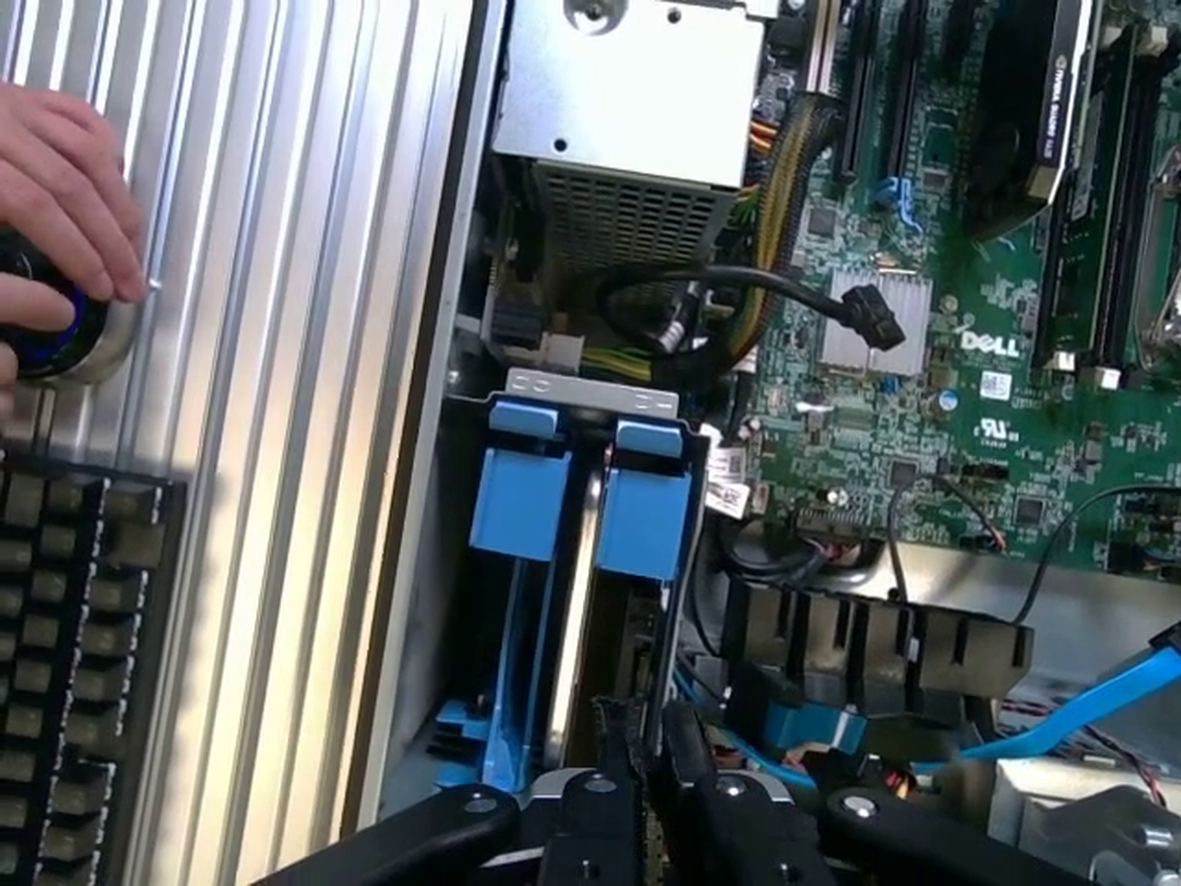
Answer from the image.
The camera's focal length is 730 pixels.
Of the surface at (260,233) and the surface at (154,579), the surface at (154,579) is higher.
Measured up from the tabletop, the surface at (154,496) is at 0.028 m.
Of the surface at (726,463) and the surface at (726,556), the surface at (726,556) is lower.
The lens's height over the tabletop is 0.345 m.
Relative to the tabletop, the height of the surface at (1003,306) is 0.016 m.
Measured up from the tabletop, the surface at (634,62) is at 0.168 m.
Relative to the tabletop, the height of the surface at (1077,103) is 0.089 m.
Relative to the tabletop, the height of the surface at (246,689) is 0.000 m.
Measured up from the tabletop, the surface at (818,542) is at 0.021 m.
